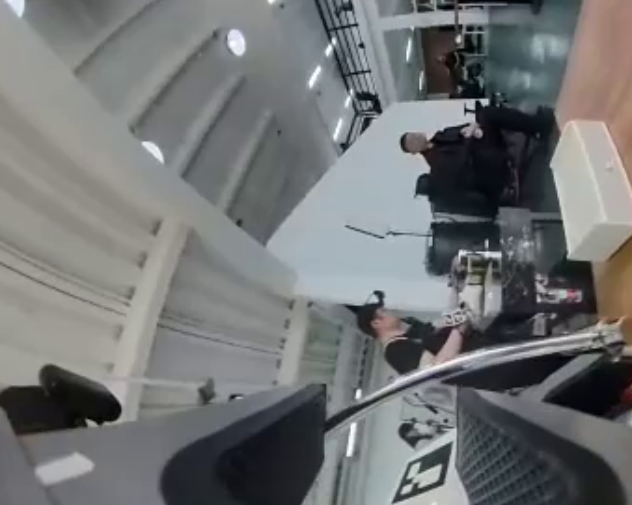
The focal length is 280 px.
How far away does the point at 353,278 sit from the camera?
2805mm

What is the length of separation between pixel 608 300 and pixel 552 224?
905 millimetres

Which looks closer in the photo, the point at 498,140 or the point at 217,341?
the point at 498,140

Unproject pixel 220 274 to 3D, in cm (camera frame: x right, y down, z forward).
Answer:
(-83.0, 19.2, 249.0)

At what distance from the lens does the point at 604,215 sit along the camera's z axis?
0.925ft

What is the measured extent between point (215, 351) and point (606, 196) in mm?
2712

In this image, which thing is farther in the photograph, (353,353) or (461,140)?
(353,353)

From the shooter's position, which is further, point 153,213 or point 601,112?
point 153,213

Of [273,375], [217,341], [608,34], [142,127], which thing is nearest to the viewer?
[608,34]

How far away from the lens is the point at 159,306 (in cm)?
179.0

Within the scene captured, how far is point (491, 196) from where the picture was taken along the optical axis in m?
2.335

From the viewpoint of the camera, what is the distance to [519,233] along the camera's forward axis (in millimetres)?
1045

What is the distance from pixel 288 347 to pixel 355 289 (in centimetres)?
121.8

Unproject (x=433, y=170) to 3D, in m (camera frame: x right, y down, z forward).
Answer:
(1.015, -0.741, 2.281)

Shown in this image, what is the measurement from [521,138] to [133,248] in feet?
10.472

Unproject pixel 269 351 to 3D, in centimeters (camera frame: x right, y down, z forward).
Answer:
(-54.4, 109.4, 312.6)

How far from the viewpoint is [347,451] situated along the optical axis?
14.205 feet

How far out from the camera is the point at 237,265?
2384mm

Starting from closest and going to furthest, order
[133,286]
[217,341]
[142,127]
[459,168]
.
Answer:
1. [133,286]
2. [459,168]
3. [217,341]
4. [142,127]

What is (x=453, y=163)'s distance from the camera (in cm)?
210.0

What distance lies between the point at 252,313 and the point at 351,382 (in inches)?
114.63

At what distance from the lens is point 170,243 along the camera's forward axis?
1.851 metres

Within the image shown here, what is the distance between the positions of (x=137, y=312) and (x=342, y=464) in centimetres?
449.2
